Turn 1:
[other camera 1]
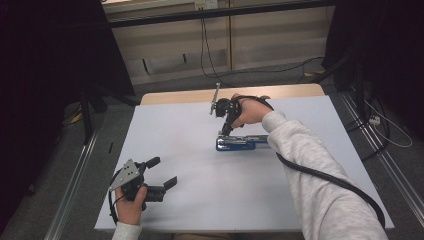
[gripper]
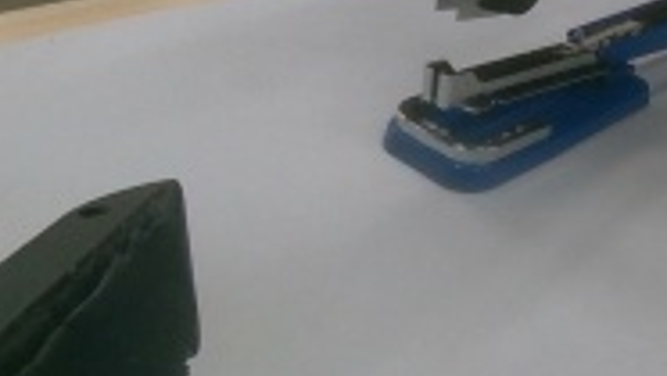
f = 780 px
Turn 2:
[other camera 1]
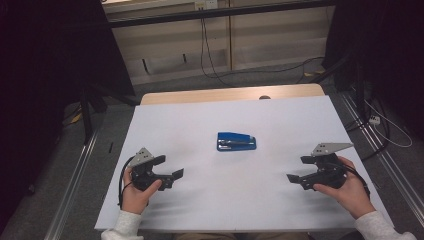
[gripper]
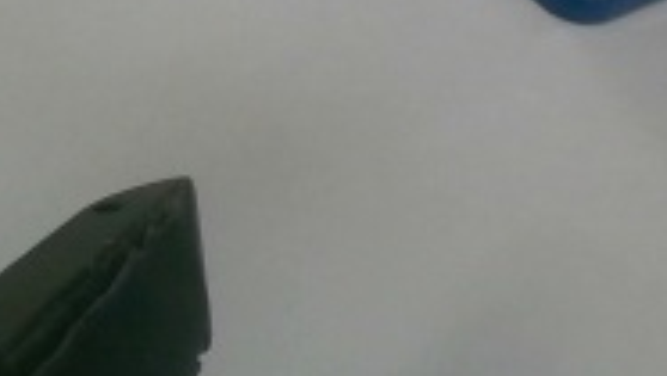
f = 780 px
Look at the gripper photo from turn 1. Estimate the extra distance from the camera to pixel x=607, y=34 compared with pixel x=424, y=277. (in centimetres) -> 9.6 cm
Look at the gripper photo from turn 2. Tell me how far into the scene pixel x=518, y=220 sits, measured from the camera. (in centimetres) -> 19.1 cm
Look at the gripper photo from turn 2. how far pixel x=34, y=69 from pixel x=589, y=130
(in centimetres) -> 15.0 cm
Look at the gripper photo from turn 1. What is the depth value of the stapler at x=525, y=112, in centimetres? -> 31.7 cm
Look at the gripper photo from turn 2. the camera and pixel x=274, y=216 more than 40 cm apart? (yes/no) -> no
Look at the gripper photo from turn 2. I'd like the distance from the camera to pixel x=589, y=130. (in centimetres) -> 21.3 cm
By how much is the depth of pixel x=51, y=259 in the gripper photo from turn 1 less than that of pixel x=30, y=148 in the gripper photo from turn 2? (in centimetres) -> 12.2 cm
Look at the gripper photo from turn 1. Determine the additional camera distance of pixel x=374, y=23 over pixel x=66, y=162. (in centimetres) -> 12.8 cm
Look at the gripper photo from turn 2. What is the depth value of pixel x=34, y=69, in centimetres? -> 21.9 cm
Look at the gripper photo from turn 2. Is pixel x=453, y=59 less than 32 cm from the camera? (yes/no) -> yes
